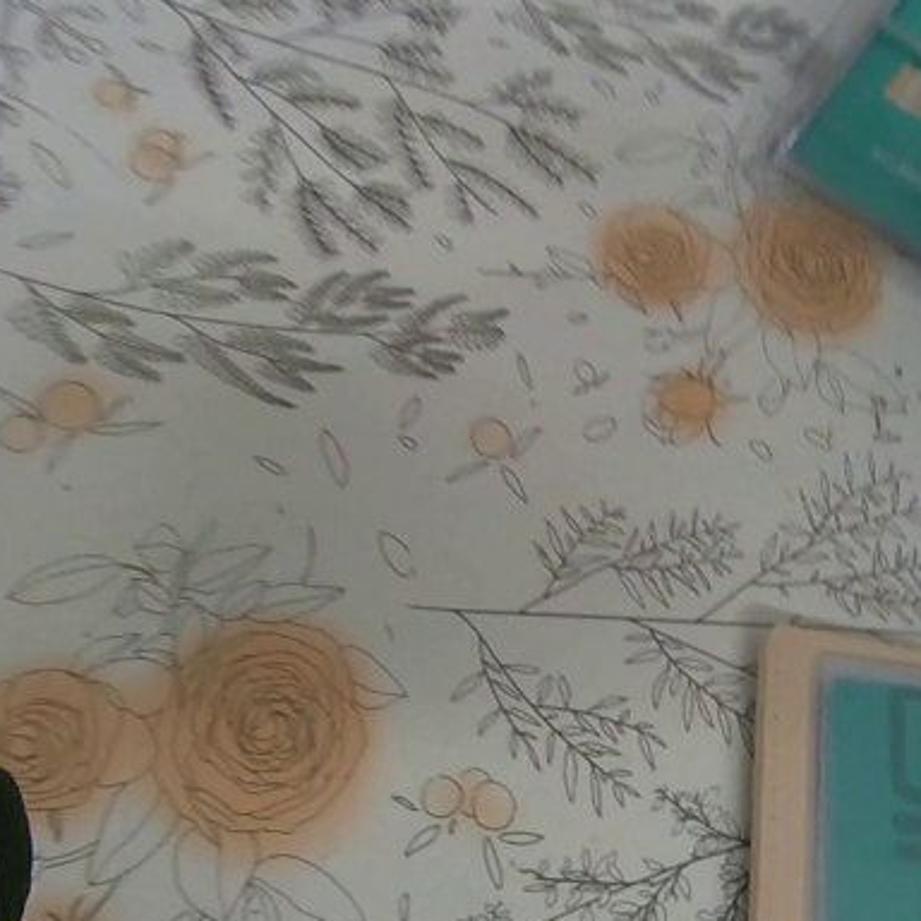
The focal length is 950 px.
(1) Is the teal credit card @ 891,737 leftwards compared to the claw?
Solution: No.
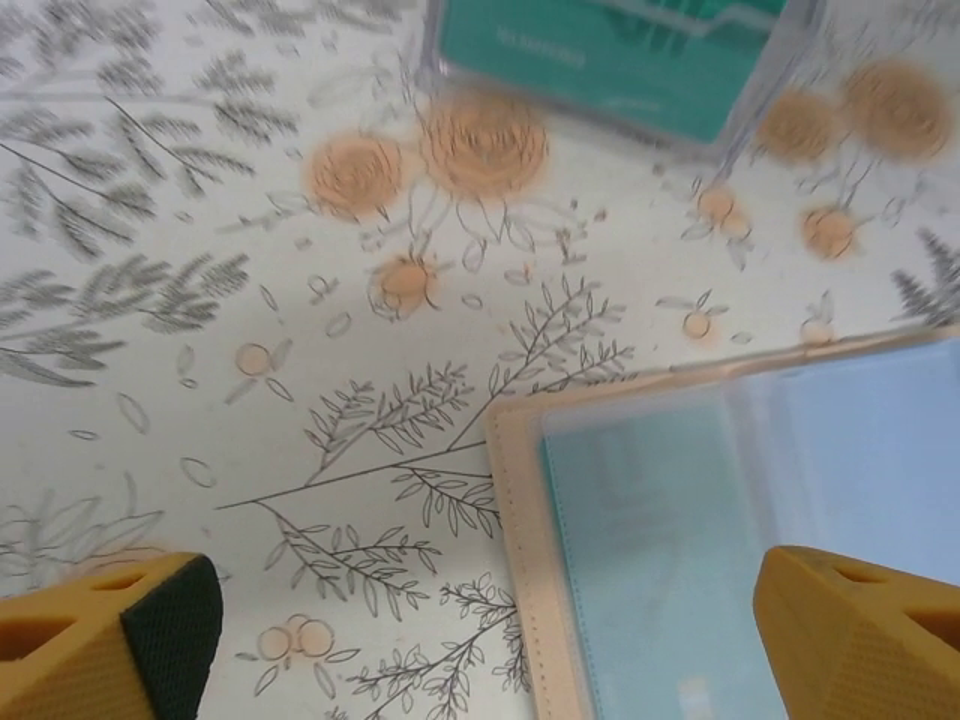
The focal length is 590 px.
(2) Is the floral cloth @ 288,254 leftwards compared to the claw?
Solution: Yes.
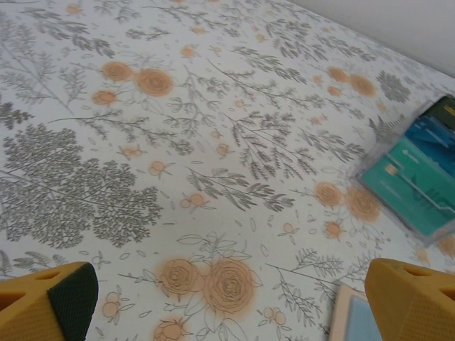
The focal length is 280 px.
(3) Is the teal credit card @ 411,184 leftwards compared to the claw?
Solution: No.
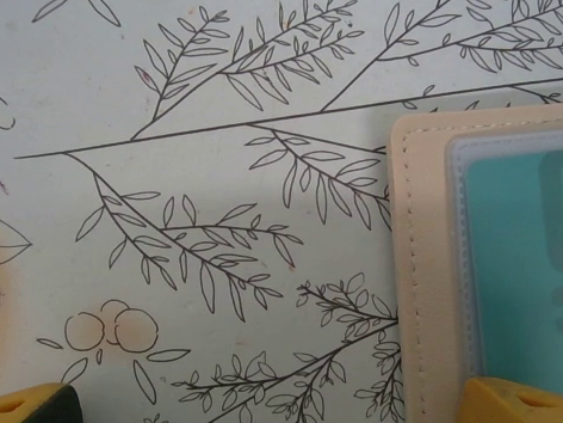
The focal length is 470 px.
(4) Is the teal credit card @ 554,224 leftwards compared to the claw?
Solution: No.
